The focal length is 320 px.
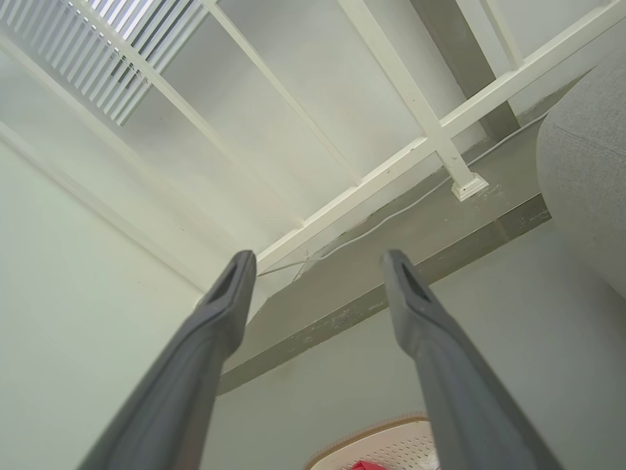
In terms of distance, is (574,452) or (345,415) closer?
(574,452)

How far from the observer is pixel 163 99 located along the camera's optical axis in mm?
896

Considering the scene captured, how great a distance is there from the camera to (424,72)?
0.85 metres

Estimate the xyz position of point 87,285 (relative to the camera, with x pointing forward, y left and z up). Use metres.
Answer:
(0.842, 0.609, -0.137)

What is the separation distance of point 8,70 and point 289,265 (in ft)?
3.05

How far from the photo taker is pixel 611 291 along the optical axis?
0.48 m

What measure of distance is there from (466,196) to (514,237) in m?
0.14

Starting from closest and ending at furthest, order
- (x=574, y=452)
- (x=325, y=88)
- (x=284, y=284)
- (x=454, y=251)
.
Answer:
1. (x=574, y=452)
2. (x=454, y=251)
3. (x=325, y=88)
4. (x=284, y=284)

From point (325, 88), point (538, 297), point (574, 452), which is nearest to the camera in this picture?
point (574, 452)

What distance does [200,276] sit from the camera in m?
0.96

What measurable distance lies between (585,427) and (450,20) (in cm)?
82.0

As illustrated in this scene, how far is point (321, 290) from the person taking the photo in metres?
0.91

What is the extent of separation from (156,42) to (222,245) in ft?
1.92

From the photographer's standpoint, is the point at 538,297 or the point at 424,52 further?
the point at 424,52

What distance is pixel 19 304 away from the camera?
0.76m

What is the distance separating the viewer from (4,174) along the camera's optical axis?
2.499 feet

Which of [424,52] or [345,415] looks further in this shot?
[424,52]

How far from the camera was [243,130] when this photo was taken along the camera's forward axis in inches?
37.23

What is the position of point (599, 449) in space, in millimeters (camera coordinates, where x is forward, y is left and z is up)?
(370, -344, -258)

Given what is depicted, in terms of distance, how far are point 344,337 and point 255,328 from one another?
33.1cm

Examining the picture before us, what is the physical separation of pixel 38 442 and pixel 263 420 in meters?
0.59

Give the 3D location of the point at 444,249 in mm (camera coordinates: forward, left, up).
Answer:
(689, -282, -31)

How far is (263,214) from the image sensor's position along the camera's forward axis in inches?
42.27
